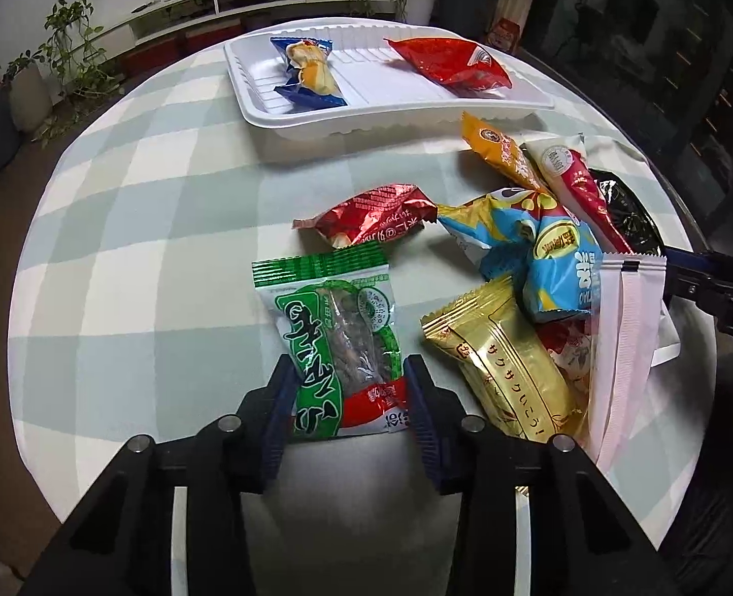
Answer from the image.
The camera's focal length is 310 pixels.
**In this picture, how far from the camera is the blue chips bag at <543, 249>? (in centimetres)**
About 11.2 cm from the camera.

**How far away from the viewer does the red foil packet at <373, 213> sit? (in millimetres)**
About 127 mm.

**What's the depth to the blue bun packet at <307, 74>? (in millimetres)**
It's about 165 mm away.

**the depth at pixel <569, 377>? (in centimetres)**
Somewhere near 12.4 cm.

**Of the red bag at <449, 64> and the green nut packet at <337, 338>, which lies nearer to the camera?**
Pretty sure it's the green nut packet.

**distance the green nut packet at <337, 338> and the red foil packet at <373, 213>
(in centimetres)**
Straight line: 5.4 cm.

